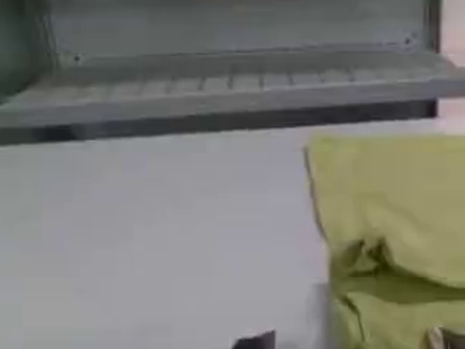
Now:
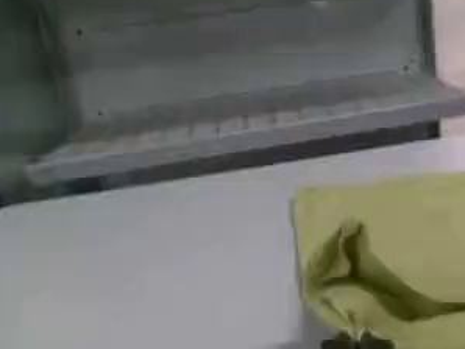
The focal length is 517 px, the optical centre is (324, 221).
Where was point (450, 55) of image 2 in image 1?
[455, 32]
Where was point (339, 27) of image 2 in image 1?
out of view
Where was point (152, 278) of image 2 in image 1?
[89, 253]
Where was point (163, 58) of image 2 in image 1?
[149, 4]
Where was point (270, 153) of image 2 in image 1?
[257, 119]
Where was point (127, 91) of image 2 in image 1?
[107, 37]
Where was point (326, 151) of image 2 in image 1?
[317, 122]
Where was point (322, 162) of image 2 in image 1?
[309, 132]
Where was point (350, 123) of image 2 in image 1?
[344, 94]
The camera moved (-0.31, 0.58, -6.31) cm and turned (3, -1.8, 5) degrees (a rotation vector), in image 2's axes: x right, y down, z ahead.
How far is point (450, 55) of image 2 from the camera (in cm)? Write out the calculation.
In image 1: (455, 32)
Lens distortion: small
Corrected for the turn = (455, 32) rotated by (-3, 1.8, -5) degrees = (454, 50)
Disparity in y = 50 − 55 = -5 px, too small to triangulate
Depth ≈ 135.7 cm
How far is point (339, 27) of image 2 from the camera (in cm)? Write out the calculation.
In image 1: out of view, so can't triangulate
Depth ≈ 129.2 cm
